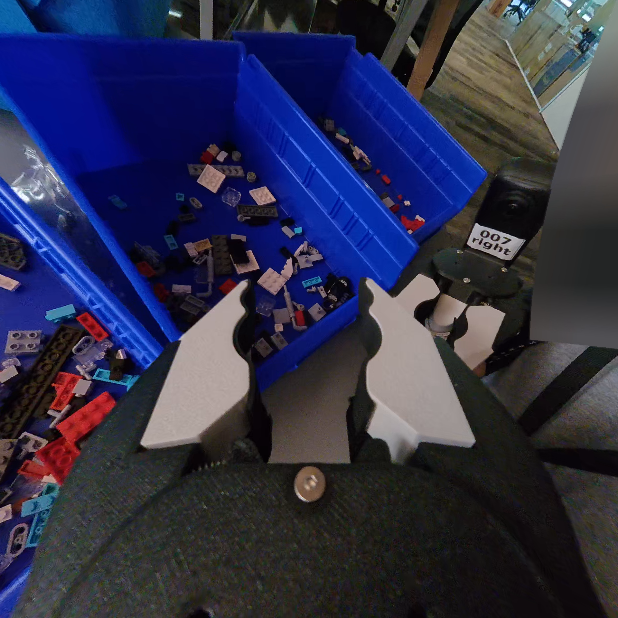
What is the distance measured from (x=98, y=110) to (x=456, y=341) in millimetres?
357

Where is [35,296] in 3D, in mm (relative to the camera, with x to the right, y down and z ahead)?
(-215, -10, 204)

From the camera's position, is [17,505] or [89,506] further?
[17,505]

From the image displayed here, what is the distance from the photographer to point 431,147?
37.3cm

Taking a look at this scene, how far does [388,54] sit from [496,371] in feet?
4.355

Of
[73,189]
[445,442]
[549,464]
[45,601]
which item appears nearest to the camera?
[45,601]

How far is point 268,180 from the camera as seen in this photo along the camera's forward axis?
1.068 feet

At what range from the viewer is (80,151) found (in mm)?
244

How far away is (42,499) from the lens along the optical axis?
159mm

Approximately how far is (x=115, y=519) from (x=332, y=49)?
513 millimetres

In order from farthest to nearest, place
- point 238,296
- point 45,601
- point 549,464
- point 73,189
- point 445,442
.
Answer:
point 549,464, point 73,189, point 238,296, point 445,442, point 45,601

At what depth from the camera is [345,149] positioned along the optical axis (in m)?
0.432

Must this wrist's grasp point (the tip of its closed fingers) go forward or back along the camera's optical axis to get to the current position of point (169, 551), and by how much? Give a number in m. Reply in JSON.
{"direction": "back", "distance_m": 0.110}

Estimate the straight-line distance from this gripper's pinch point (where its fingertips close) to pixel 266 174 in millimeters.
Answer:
234

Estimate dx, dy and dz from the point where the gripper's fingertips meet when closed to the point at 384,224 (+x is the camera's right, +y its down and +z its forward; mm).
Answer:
(72, -64, 94)

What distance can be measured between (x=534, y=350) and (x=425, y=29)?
5.525 feet

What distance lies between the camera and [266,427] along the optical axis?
0.747 feet

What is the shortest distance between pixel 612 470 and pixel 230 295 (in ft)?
1.060

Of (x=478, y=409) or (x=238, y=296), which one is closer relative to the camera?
(x=478, y=409)

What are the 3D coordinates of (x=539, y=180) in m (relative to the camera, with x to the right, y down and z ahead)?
(0.155, -0.086, 0.175)

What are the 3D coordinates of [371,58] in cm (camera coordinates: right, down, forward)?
(8.9, -35.8, 37.0)

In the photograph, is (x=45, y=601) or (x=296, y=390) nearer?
(x=45, y=601)

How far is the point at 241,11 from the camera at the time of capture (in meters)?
1.315

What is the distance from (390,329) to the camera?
96 millimetres

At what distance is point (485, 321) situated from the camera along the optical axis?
197 mm

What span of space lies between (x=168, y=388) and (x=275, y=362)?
0.428 ft

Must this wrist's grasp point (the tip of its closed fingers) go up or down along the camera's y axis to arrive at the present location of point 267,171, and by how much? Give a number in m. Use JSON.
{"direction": "up", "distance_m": 0.153}
